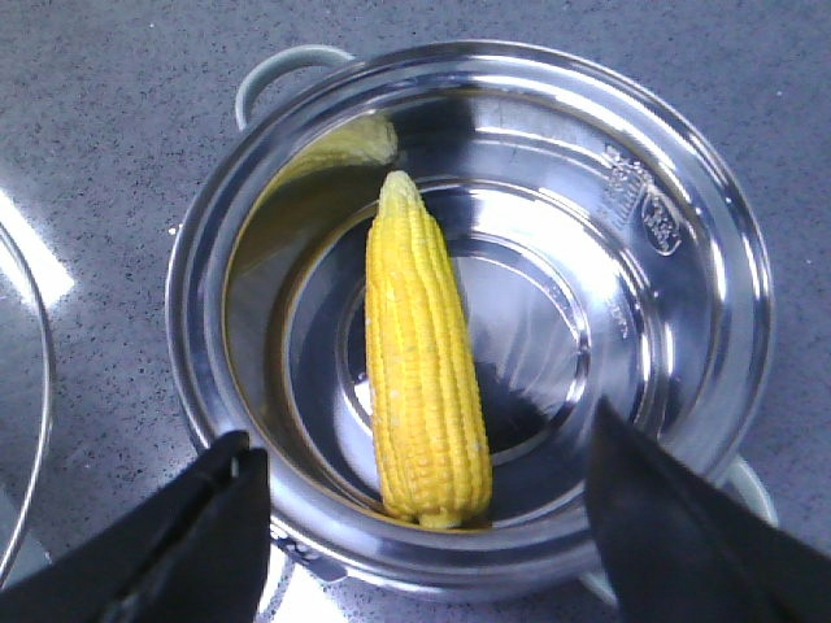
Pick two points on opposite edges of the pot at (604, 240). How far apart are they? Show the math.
Real span ~ 22.5 cm
Edge pixels: (168, 321), (771, 321)
Span in the image = 771 - 168 = 603 px
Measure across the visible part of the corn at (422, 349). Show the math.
Real span ~ 4.7 cm
Edge pixels: (367, 358), (469, 342)
Span in the image = sqrt((469 - 367)**2 + (358 - 342)**2) = 103 px
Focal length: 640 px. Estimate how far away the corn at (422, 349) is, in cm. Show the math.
Depth = focal length * real span / span in the image = 640 * 4.7 / 103 = 29.2 cm
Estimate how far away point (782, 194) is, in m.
0.41
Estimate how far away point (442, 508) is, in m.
0.25
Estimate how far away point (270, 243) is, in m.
0.30
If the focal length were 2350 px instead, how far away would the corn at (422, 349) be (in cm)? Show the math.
Depth = focal length * real span / span in the image = 2350 * 4.7 / 103 = 107.2 cm
